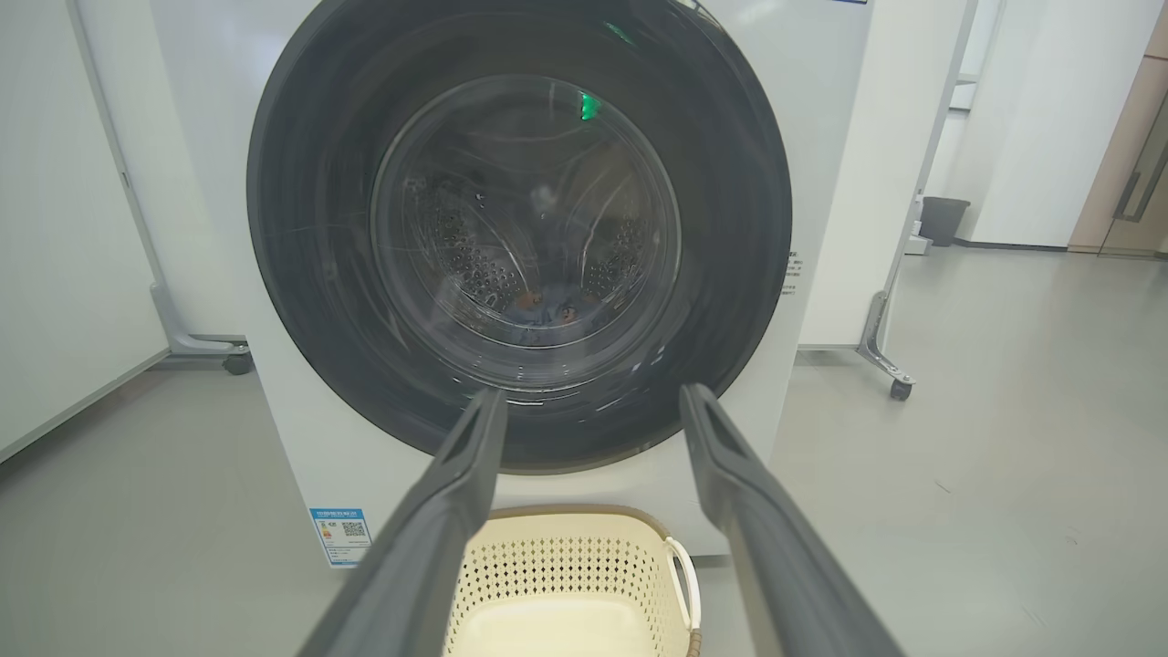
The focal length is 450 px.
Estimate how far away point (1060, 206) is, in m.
2.398
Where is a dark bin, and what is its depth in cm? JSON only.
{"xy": [943, 211], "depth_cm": 241.7}
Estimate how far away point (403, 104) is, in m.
0.351
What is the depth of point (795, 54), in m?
0.353
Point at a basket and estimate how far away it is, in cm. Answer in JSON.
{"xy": [569, 589], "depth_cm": 54.1}
